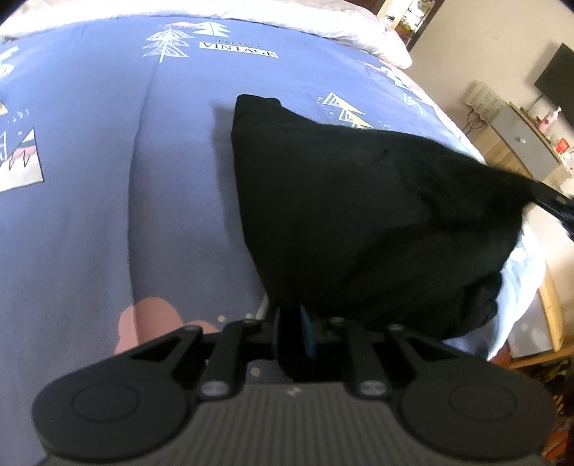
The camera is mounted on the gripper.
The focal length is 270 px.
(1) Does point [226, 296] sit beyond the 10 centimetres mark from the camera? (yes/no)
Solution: yes
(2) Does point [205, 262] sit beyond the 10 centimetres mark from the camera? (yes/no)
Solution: yes
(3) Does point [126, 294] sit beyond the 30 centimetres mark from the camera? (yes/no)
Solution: no
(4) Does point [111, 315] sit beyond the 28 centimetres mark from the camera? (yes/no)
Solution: no
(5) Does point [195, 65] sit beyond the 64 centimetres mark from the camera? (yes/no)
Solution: no
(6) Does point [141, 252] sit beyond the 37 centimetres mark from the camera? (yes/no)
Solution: no
